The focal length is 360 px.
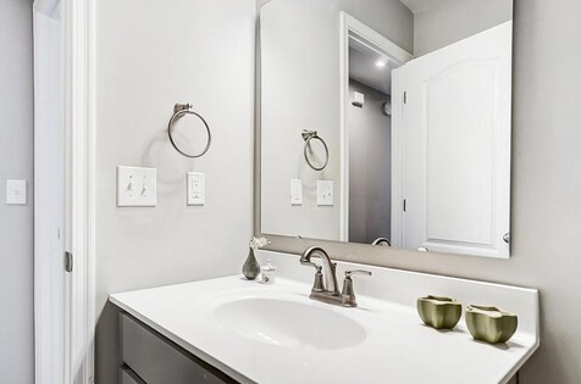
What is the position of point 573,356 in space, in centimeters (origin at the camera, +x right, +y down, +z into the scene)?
(58, 34, 76)

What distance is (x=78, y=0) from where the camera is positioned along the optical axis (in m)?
1.03

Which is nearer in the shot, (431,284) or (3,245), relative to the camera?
(431,284)

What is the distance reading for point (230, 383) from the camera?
62 centimetres

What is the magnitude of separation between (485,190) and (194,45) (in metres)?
1.03

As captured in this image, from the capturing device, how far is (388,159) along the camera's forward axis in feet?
3.52

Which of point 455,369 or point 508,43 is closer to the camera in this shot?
point 455,369

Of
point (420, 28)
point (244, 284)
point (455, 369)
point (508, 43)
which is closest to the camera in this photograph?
point (455, 369)

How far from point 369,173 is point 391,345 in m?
0.56

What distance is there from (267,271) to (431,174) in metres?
0.60

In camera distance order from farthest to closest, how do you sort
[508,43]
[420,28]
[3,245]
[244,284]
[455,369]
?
[3,245], [244,284], [420,28], [508,43], [455,369]

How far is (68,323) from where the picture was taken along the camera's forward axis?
3.27 ft

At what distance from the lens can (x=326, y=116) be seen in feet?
4.14

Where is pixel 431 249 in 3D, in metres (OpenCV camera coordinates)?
(0.37, 0.15, 0.97)

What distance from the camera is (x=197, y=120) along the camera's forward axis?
4.15 ft

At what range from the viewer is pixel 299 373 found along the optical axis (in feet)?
1.87

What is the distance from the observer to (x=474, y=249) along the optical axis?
0.89m

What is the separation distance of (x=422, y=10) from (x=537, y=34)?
30 cm

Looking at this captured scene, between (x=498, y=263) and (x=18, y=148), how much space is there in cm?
199

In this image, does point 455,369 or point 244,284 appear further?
point 244,284

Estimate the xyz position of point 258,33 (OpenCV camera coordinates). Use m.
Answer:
(-0.13, -0.64, 1.49)

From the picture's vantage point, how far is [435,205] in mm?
983

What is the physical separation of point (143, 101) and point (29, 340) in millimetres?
1404
